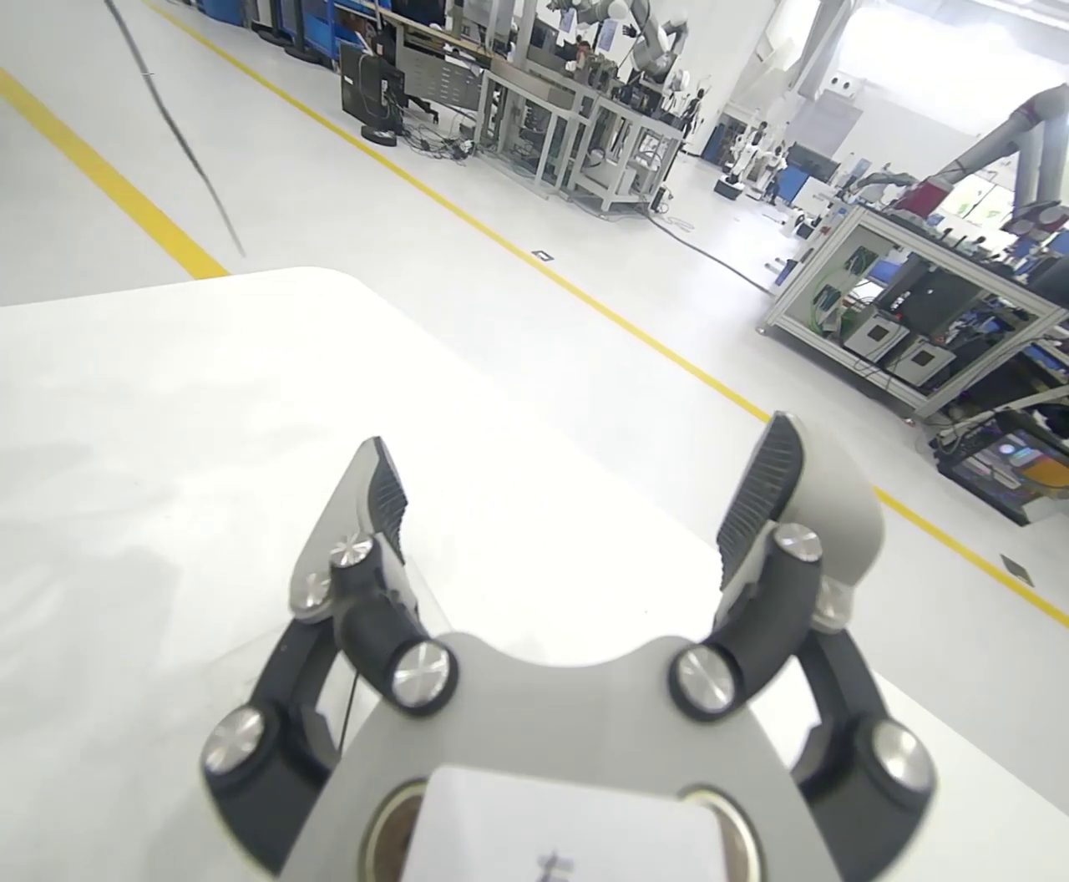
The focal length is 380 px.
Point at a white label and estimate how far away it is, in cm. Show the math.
Location: (484, 825)
Edges: (417, 823), (717, 823)
Size in pixels = 717 - 417 = 300 px
Physical size ≈ 3.6 cm
Distance from the camera = focal length · physical size / size in pixels = 380 · 3.6 / 300 = 4.6 cm
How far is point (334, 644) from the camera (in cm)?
7.8
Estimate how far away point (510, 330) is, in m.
1.690
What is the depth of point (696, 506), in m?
1.334
